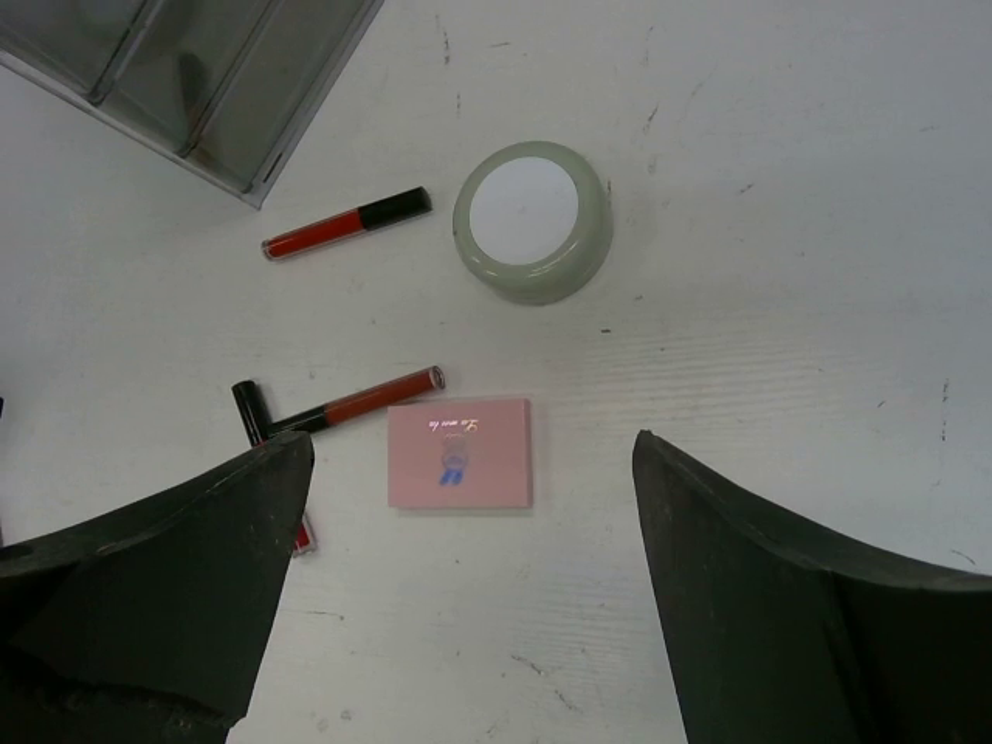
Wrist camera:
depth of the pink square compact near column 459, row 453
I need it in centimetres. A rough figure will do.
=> I'd estimate 30 cm.
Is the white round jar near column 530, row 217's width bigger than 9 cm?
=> no
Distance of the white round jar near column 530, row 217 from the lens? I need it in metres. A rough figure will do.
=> Roughly 0.28 m.
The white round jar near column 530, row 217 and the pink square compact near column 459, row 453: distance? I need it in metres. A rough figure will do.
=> About 0.12 m apart.
